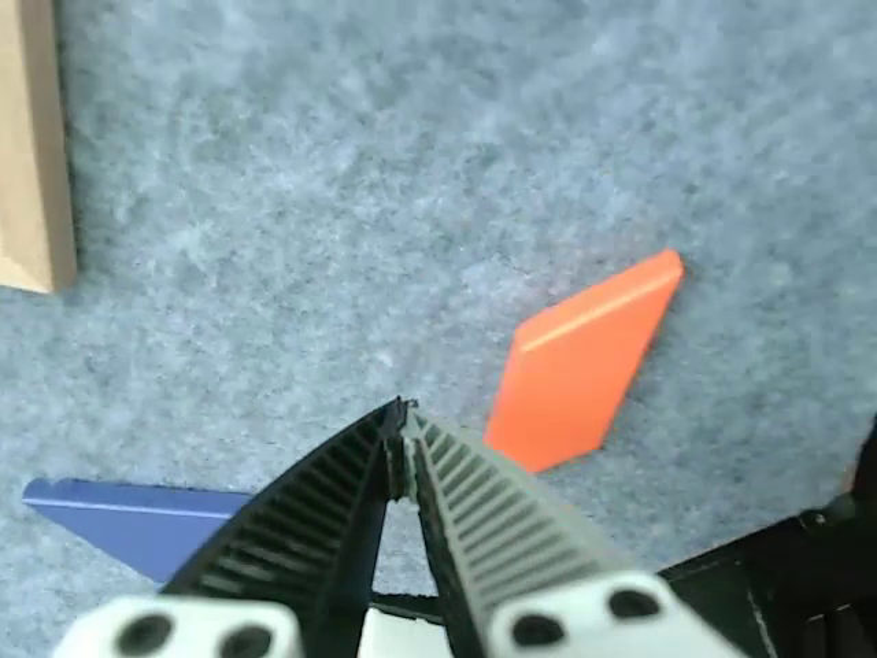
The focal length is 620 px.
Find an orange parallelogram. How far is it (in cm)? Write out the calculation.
Position in the image: (577, 355)
Endpoints: (524, 324), (633, 376)
Apparent size = √((633 - 524)² + (376 - 324)²) = 121 px
True size ≈ 2.4 cm
Distance = focal length · true size / apparent size = 620 · 2.4 / 121 = 12.3 cm
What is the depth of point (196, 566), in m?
0.083
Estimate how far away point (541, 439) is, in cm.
13.8
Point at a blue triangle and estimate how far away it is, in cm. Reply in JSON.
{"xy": [151, 528], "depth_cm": 16.6}
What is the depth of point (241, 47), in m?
0.106
